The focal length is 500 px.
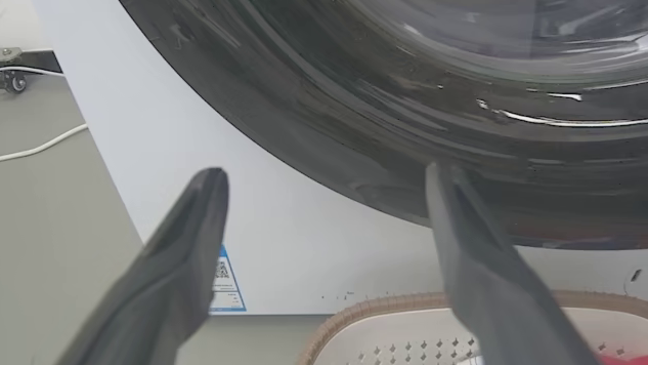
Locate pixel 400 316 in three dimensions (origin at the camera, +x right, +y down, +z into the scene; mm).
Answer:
(60, 104, 399)

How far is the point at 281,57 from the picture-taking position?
0.961 ft

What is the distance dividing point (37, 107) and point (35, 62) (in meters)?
0.131

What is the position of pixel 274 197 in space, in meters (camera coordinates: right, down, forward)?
(-0.040, 0.012, 0.415)

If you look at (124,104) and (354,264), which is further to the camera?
(354,264)

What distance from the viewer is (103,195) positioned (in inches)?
29.78

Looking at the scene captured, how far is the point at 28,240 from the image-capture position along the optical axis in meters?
0.706

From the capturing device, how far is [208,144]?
1.247 ft

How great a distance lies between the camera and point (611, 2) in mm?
305

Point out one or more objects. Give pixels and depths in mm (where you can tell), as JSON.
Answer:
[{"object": "white machine", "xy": [181, 128], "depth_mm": 372}, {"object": "door", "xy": [335, 98], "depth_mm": 309}, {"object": "blue label", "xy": [224, 282]}]

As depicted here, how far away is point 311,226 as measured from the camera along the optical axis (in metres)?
0.435

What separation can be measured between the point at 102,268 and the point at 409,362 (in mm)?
419

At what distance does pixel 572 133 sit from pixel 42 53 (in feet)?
3.404

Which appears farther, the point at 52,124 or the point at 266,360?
the point at 52,124

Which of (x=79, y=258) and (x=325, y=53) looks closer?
(x=325, y=53)

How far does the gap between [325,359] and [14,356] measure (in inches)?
15.58

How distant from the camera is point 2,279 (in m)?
0.662

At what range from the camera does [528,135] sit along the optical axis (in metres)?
0.313
